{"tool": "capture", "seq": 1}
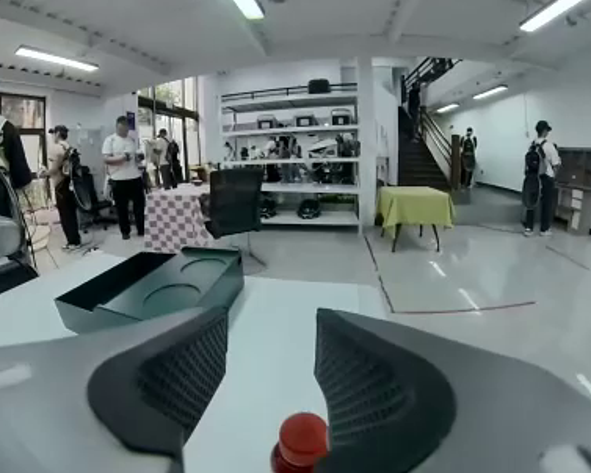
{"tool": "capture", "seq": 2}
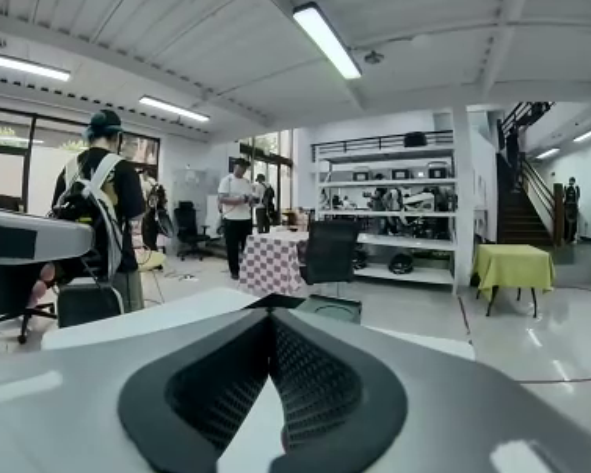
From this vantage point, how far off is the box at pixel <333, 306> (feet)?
1.9 feet
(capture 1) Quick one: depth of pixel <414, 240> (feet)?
9.5 feet
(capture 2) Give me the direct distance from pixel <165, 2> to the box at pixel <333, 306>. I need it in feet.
8.6 feet
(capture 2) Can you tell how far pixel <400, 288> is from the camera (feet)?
10.2 feet
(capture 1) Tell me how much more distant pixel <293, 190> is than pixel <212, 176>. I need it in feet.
4.8 feet
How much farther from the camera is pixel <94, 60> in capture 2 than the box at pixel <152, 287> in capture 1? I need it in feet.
4.4 feet
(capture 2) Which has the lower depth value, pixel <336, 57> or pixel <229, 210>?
pixel <336, 57>
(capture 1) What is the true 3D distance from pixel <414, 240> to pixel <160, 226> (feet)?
9.6 feet
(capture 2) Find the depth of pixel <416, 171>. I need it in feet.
10.2 feet
